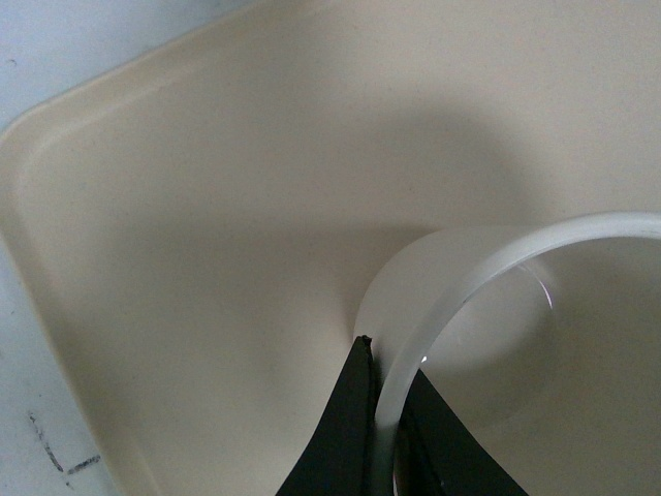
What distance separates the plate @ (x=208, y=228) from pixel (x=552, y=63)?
15.7cm
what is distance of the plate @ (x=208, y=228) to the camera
16.6cm
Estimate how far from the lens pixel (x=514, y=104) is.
16.9cm
